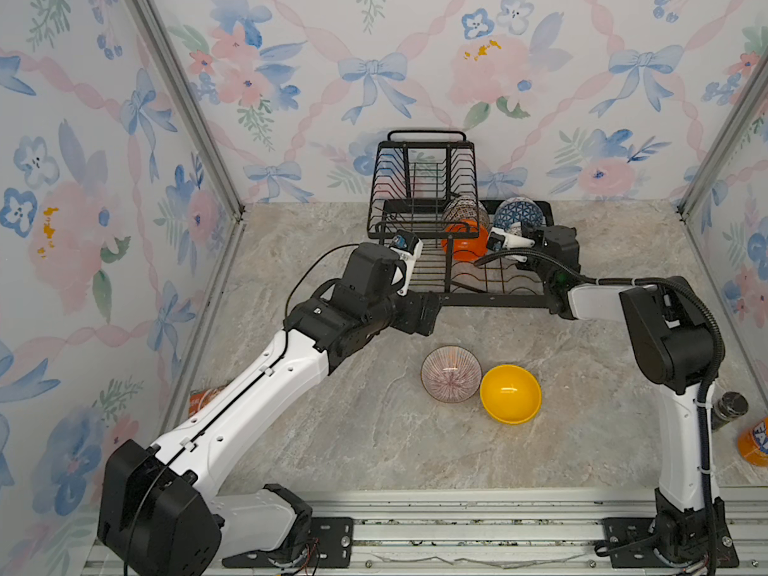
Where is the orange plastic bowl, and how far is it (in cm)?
(463, 227), 83.7 cm
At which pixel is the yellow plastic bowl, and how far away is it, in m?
(511, 393), 0.880 m
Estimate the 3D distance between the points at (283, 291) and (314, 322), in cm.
55.2
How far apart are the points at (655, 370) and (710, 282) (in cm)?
67.1
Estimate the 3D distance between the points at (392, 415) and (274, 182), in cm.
66.9
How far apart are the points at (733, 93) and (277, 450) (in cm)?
117.4
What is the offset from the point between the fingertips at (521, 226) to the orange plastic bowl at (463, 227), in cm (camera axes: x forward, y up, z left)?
-22.3, -1.7, 14.4
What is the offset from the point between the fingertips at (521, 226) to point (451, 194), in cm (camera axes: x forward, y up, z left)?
7.2, 8.2, 15.5
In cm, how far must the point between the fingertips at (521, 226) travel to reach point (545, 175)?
21.7
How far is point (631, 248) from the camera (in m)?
1.156
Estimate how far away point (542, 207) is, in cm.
111.3
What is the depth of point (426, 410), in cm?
89.4
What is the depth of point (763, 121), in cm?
99.6
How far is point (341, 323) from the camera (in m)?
0.552
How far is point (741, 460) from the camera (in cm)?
84.2
